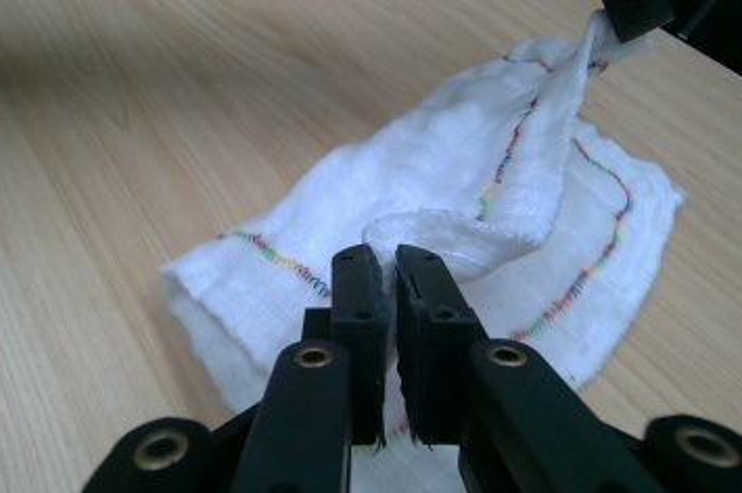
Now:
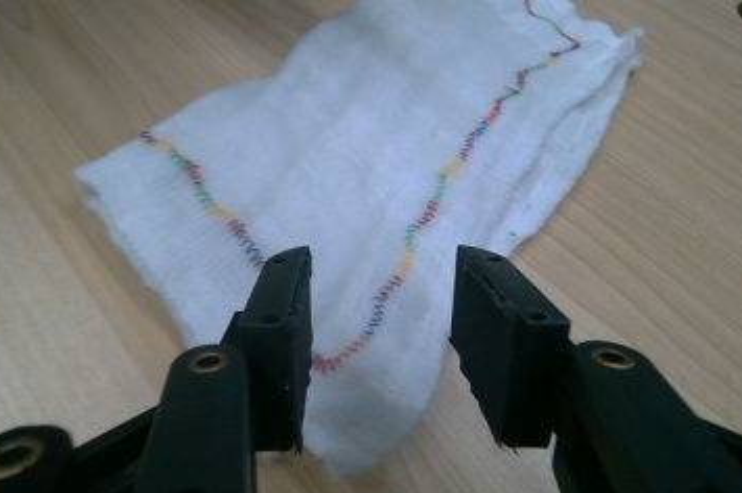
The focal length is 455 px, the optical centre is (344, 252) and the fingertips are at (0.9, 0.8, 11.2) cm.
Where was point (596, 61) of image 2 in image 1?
[645, 199]
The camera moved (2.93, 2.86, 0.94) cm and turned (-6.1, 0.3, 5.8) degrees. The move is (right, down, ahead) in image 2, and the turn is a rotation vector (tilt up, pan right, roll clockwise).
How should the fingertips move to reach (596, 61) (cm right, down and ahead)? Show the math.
In image 1: (645, 199)
Lens distortion: small
Corrected for the turn = (645, 199) rotated by (6.1, -0.3, -5.8) degrees = (639, 119)
Parallax in y = 119 − 61 = 58 px
Pixels from centre = 119 − 252 = -133 px
Depth = (focal length × move down − pixels from centre × move ahead) / parallax = (455 × 2.86 − (-133) × 0.94) / 58 = (1301.3 − (-125.02)) / 58 = 1426.32 / 58 = 24.6 cm
Right of the camera ≈ 13.8 cm
Down from the camera ≈ -10.4 cm
Offset = (right, down, depth) − fingertips = (13.8, -10.4, 24.6) − (0.9, 0.8, 11.2) = (12.9, -11.2, 13.4) cm
Between the fingers? no
